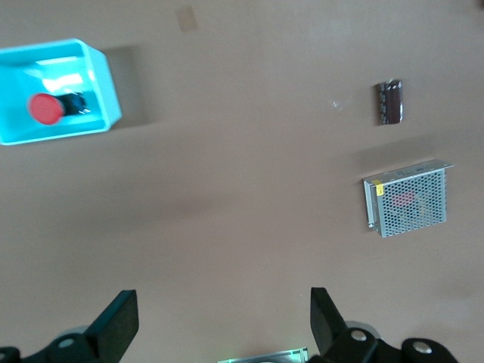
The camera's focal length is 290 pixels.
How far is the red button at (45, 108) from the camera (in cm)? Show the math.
Physical size ≈ 3.6 cm
Edges: (36, 118), (56, 98)
Size in the image = √((56 - 36)² + (118 - 98)²) = 28 px
Distance = focal length × physical size / size in the image = 290 × 3.6 / 28 = 37.3 cm
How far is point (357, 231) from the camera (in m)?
0.53
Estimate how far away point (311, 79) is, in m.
0.43
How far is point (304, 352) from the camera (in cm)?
62.1
